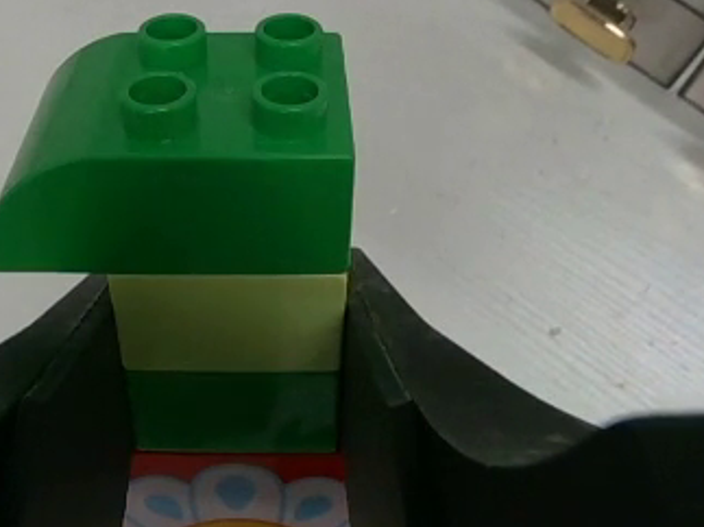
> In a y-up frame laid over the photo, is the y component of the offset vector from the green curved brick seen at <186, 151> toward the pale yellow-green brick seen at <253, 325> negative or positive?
negative
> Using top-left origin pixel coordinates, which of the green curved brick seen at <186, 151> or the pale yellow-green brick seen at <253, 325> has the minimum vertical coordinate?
the green curved brick
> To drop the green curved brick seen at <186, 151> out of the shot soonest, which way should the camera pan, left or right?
right
